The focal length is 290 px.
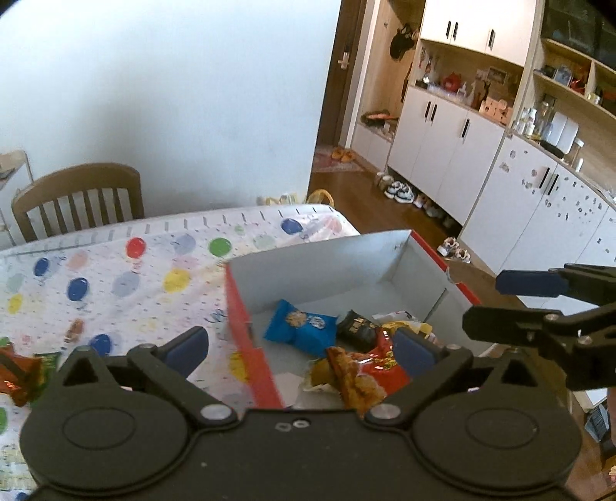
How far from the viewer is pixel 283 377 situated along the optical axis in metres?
0.31

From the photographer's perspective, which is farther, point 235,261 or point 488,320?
point 235,261

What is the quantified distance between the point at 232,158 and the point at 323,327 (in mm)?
968

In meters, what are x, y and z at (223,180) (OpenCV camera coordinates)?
(-0.334, -0.347, 1.153)

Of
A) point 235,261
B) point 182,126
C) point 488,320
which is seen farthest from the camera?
point 182,126

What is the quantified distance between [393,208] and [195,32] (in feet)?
6.19

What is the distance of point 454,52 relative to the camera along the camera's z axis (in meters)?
1.57

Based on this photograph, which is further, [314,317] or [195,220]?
[195,220]

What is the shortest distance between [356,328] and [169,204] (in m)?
1.04

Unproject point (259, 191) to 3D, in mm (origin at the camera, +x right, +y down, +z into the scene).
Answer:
(-197, -320, 1265)

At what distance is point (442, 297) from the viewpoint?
1.171 feet

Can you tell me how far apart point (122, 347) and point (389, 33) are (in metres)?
3.08

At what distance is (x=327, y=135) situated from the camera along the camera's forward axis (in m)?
2.82

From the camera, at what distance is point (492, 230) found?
61.13 inches

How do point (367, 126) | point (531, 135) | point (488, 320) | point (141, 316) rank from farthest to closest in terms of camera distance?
point (367, 126)
point (531, 135)
point (141, 316)
point (488, 320)

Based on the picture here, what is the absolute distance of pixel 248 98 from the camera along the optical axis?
0.95m

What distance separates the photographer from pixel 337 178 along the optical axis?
244.0cm

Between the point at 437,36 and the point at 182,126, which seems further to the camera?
the point at 437,36

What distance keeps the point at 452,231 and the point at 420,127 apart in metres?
0.85

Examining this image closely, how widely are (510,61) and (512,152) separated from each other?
0.61 m

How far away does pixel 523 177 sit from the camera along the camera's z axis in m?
1.27

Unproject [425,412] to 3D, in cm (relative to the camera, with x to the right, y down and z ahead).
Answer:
(2.8, 3.4, 5.5)

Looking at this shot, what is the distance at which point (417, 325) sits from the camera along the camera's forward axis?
319mm
